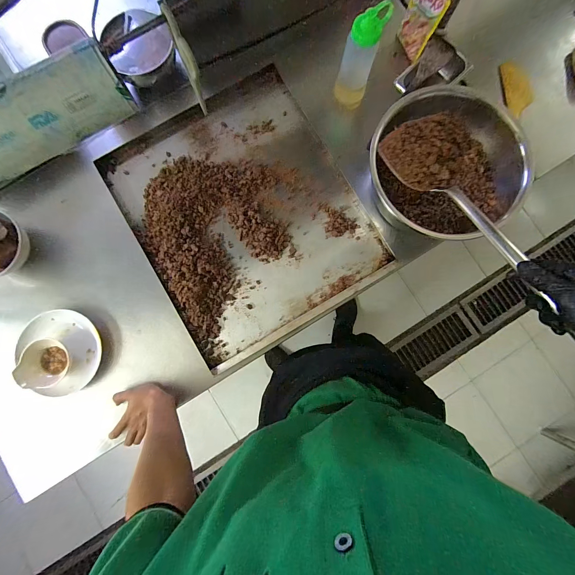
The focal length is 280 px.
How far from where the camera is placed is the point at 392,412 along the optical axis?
0.401 m

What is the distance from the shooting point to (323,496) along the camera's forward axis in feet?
0.810

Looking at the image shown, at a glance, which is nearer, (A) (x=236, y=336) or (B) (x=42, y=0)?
(A) (x=236, y=336)

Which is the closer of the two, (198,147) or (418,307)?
(198,147)

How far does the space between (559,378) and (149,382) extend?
6.355 ft

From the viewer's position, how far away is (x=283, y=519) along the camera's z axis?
0.781 feet

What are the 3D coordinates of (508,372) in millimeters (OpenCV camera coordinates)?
(1287, 498, 1643)

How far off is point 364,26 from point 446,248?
124.9cm

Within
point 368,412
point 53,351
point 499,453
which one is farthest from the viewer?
point 499,453

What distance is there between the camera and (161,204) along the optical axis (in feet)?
2.284

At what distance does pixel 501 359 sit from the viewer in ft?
5.483

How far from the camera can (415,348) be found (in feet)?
5.187

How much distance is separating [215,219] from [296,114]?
356 millimetres

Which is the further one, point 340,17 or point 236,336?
point 340,17

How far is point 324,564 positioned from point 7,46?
1.238 metres

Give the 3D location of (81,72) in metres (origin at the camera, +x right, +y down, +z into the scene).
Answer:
(-0.260, -0.271, 0.355)

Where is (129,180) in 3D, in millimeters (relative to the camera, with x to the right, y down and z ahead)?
(-404, -275, 721)

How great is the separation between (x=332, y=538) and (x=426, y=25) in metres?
0.995

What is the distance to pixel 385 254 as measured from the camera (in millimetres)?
701

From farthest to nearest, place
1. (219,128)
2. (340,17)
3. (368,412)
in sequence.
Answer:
(340,17) > (219,128) > (368,412)

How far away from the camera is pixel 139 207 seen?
71.2 centimetres

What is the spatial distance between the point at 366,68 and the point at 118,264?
760 millimetres

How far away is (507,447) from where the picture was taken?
1.478m
